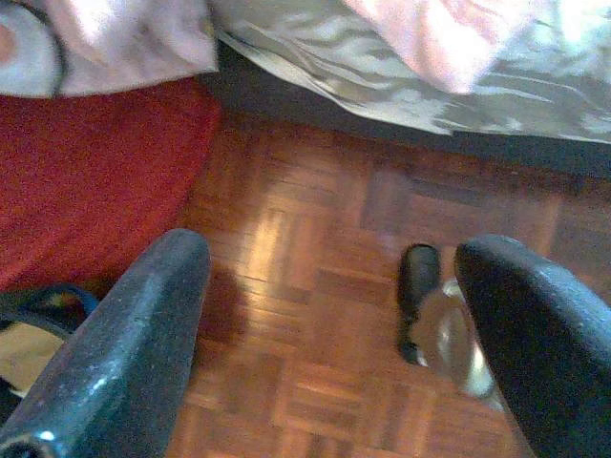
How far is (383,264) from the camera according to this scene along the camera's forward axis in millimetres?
660

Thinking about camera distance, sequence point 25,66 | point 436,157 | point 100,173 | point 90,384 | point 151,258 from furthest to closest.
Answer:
point 436,157
point 100,173
point 25,66
point 151,258
point 90,384

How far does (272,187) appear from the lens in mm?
657

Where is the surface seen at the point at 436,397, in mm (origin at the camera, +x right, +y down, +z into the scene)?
(230, 295, 666)

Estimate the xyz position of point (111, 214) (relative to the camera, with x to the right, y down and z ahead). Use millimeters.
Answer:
(-239, -20, 464)

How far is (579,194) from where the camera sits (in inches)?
25.52

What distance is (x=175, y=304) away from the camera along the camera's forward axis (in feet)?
0.24

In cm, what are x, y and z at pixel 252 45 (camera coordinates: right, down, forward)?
(-5.6, -19.2, 39.1)

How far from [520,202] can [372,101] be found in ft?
1.19

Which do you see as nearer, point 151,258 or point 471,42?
point 151,258

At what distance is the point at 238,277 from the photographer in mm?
667

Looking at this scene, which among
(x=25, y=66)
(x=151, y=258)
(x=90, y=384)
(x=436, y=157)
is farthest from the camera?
(x=436, y=157)

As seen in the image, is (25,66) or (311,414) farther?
(311,414)

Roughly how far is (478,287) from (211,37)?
0.31m

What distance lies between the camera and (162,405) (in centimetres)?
6.8

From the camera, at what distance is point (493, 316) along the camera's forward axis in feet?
0.28

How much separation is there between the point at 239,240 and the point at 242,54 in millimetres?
323

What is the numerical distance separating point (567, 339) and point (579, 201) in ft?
2.40

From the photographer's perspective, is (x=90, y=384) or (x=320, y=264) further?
(x=320, y=264)

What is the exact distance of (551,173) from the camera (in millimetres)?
647

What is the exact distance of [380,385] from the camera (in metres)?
0.67

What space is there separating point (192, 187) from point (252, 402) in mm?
393

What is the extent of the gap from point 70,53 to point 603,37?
1.264 feet
